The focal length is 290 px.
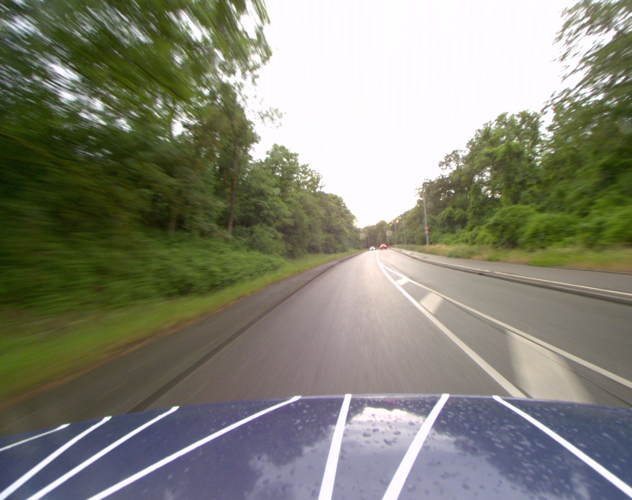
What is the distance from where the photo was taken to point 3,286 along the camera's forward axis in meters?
6.67

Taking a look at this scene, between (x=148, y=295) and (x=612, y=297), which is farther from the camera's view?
(x=148, y=295)

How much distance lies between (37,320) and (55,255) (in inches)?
90.5

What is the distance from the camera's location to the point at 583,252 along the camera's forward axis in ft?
40.5

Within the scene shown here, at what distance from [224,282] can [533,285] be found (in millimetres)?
11303

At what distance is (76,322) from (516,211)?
868 inches

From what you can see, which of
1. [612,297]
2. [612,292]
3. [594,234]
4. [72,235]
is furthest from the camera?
[594,234]

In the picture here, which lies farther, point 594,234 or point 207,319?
point 594,234

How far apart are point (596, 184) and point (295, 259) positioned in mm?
24290

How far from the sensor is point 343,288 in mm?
11720

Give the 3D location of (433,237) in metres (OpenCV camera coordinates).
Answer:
(20.23, -2.19, 46.81)

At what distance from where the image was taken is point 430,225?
49.4 m

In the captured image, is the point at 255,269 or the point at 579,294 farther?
the point at 255,269

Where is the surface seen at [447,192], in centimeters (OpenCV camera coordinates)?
(2744, -1191, 5683)

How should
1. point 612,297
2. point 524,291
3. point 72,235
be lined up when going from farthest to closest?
1. point 72,235
2. point 524,291
3. point 612,297

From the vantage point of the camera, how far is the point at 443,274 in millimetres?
14465

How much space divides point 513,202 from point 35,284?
27097 mm

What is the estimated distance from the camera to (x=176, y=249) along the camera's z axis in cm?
1337

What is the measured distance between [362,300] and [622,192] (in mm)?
16566

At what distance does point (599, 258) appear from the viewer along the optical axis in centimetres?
1017

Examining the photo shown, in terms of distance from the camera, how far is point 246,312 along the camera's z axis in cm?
764

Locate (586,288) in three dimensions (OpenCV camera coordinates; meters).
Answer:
(8.08, 1.15, 7.67)

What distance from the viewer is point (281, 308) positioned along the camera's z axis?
8334mm
